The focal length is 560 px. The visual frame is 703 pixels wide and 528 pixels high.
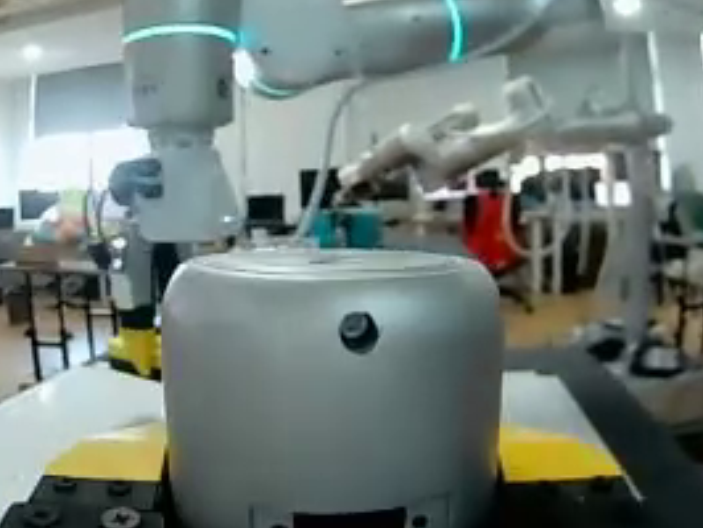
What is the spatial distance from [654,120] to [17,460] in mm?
2060

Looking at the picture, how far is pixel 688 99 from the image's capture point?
414.7 centimetres

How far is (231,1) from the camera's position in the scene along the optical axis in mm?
426

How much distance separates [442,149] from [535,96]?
31.7 centimetres

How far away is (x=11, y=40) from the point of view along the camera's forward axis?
404.2 cm

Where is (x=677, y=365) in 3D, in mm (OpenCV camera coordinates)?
(1167, 402, 1757)

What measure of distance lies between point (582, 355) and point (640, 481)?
0.333m

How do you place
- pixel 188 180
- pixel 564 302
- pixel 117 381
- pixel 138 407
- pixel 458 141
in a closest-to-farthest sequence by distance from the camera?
pixel 188 180
pixel 138 407
pixel 117 381
pixel 458 141
pixel 564 302

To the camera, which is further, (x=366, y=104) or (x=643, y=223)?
(x=366, y=104)

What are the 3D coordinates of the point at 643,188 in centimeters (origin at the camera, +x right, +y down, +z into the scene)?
(114.2, -26.3, 196.5)

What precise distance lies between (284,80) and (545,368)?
0.448 metres

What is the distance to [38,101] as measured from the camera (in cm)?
475.5

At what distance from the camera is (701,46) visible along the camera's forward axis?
4006 mm

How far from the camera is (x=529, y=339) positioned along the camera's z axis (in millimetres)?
3268

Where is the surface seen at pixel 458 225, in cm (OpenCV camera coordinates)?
(85.7, -29.7, 442.9)

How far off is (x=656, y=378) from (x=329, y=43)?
1.750 meters

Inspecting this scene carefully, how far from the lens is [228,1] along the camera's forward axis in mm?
424

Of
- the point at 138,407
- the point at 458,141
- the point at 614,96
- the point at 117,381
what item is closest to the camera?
the point at 138,407

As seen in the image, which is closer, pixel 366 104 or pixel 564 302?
pixel 564 302

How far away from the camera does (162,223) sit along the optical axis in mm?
426

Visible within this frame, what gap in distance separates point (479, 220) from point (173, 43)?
371.1cm

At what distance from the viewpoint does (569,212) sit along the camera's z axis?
446.6cm

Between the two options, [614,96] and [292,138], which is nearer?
[614,96]
